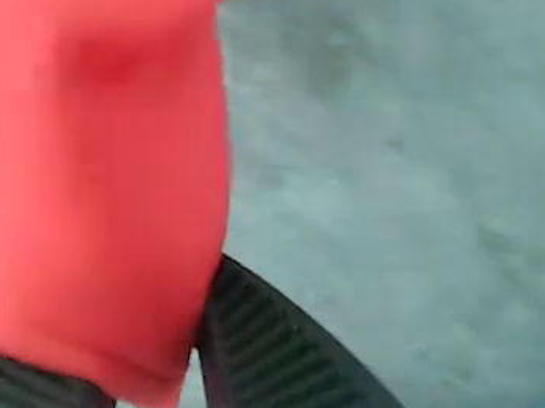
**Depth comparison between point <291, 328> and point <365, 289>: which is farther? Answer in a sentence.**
The farther one is point <365, 289>.

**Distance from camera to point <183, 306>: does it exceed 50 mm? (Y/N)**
Y.

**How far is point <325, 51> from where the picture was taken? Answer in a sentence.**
Point <325, 51> sits about 189 mm away.

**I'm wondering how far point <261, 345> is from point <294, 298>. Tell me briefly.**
116 mm or so.

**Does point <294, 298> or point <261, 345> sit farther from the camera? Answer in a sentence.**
Point <294, 298> sits farther back.

